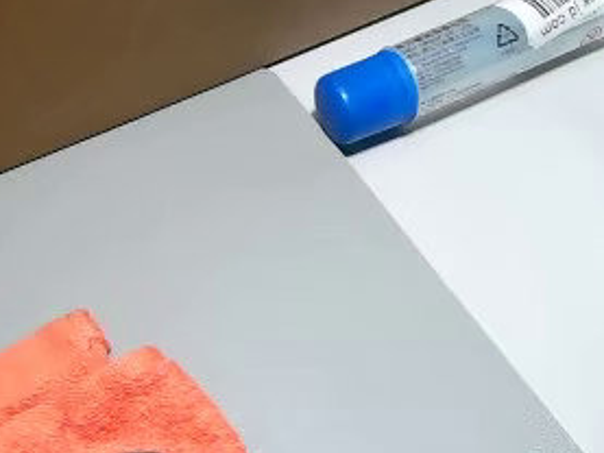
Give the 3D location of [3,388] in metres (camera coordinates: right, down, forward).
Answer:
(-0.083, 0.045, 0.204)

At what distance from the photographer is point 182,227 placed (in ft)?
0.802

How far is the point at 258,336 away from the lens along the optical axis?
224mm

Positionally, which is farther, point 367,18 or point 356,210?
point 367,18

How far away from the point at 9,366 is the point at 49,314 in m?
0.021

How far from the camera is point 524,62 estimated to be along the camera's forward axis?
0.273 m

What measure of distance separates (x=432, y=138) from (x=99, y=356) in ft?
0.452

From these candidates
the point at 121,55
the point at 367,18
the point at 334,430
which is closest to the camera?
the point at 334,430

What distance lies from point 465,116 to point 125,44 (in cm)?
12.1

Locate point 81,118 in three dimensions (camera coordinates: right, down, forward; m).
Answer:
(-0.074, -0.036, 0.254)

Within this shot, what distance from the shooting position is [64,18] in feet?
0.730

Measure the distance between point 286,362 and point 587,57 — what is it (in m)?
0.168

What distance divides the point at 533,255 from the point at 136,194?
130mm

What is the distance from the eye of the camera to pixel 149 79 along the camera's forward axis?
25.8 cm

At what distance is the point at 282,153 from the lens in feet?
0.863

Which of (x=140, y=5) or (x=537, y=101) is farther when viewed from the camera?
(x=537, y=101)

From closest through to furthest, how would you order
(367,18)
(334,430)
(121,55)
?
(334,430) → (121,55) → (367,18)

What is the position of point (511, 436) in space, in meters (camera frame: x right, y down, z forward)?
(0.058, 0.059, 0.211)

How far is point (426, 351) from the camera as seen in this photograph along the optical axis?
0.224 metres

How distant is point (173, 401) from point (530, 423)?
0.102 m

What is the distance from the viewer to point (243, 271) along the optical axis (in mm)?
236

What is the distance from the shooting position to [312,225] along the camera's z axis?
24.7 centimetres
